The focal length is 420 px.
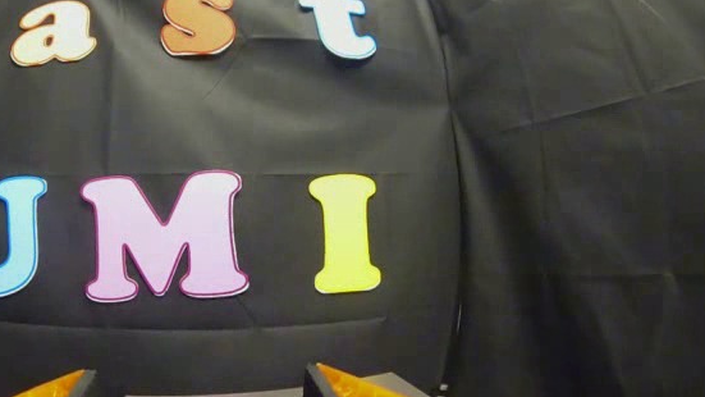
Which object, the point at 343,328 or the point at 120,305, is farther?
the point at 343,328

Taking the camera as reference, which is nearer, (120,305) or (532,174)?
(120,305)

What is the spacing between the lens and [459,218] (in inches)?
40.50

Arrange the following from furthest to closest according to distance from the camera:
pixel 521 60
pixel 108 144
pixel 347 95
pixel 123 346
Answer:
pixel 347 95 → pixel 521 60 → pixel 108 144 → pixel 123 346

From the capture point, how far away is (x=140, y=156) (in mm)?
810

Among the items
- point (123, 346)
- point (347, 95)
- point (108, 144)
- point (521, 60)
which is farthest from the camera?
point (347, 95)

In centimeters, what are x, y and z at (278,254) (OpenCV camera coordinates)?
(-15.5, 13.6, 87.8)

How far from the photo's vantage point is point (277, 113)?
0.941 metres

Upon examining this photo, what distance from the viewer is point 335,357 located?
0.882 m

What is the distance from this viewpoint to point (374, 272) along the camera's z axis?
94.5 centimetres

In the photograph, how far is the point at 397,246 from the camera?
974mm

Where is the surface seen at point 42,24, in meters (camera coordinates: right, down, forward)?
(-0.748, -0.538, 0.773)

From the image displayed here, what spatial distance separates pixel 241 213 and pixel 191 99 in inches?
12.69

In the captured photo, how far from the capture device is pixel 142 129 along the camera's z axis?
2.697ft

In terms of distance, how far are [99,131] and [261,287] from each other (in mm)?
536

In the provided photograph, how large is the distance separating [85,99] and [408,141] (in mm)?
779

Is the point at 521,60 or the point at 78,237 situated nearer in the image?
the point at 78,237

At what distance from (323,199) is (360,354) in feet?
1.353

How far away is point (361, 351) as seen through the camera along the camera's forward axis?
35.71 inches

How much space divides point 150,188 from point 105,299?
289 mm

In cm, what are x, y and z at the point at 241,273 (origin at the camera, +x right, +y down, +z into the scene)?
(-22.7, 18.1, 84.3)

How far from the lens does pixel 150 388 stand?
721mm

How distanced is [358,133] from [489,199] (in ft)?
1.176
